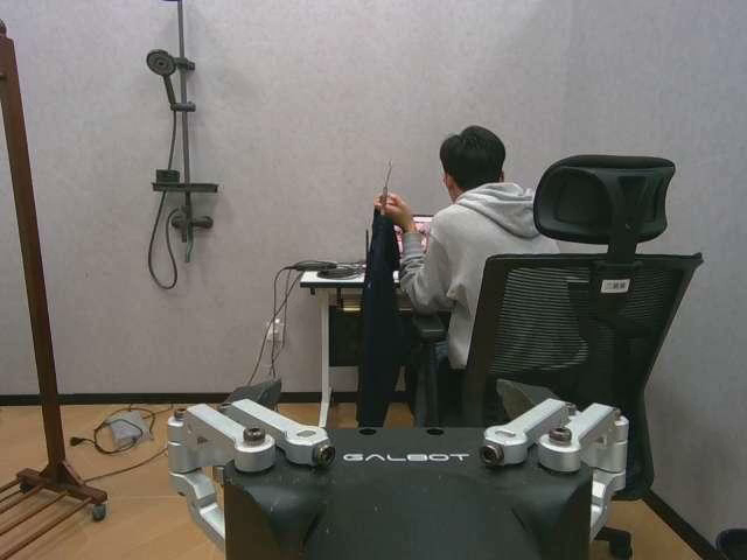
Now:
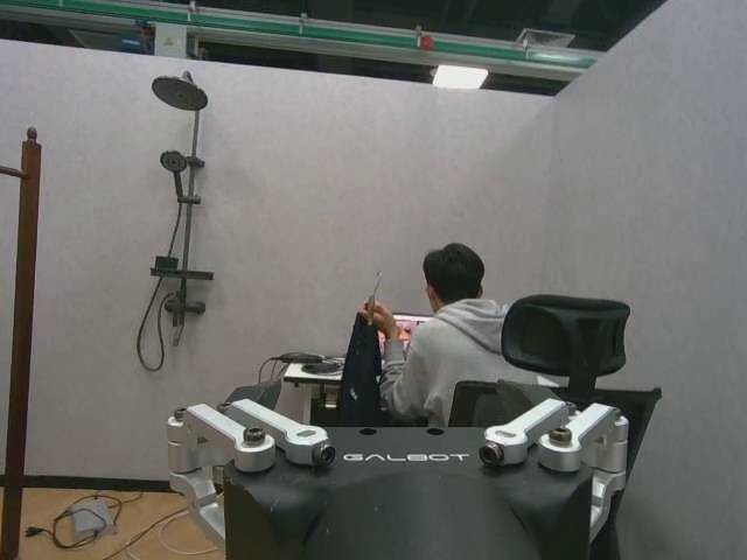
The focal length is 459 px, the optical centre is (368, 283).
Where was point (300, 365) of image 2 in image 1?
[315, 272]
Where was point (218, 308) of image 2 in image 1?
[226, 221]
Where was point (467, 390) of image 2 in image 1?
[498, 264]
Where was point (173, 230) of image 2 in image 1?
[170, 141]
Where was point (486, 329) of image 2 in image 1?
[510, 212]
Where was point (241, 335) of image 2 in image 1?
[252, 247]
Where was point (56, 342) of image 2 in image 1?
[68, 265]
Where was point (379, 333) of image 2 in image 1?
[396, 227]
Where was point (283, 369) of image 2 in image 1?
[298, 277]
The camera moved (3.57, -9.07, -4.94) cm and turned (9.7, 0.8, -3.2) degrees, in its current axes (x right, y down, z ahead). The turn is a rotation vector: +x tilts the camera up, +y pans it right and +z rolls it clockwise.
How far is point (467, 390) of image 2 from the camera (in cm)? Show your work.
Match in image 1: (498, 264)
Lens distortion: small
Corrected for the turn = (498, 264) rotated by (-9.7, -0.8, 3.2) degrees = (491, 349)
Disparity in y = 349 - 390 = -41 px
Pixels from centre = 349 - 283 = 66 px
Depth = (focal length · move down - pixels from centre · move ahead) / disparity = (459 · (-9.07) - 66 · (-4.94)) / (-41) = (-4163.13 - (-326.04)) / (-41) = -3837.09 / (-41) = 93.6 cm
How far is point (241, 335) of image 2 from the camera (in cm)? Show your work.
Match in image 1: (252, 247)
Lens distortion: small
Corrected for the turn = (252, 247) rotated by (-9.7, -0.8, 3.2) degrees = (245, 318)
Disparity in y = 318 - 335 = -17 px
Pixels from centre = 318 - 283 = 35 px
Depth = (focal length · move down - pixels from centre · move ahead) / disparity = (459 · (-9.07) - 35 · (-4.94)) / (-17) = (-4163.13 - (-172.9)) / (-17) = -3990.23 / (-17) = 234.7 cm
